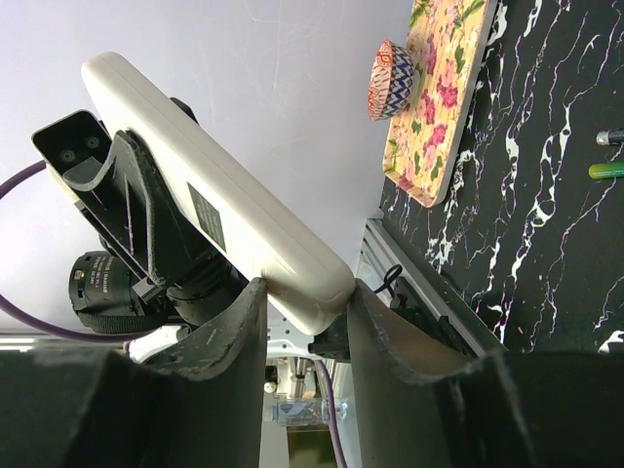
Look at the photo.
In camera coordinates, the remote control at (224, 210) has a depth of 13 centimeters.
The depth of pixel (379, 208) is 72 centimeters.
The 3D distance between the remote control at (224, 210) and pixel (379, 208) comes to 61 centimeters.
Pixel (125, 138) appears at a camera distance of 14 centimeters.
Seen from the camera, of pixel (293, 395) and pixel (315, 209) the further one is pixel (293, 395).
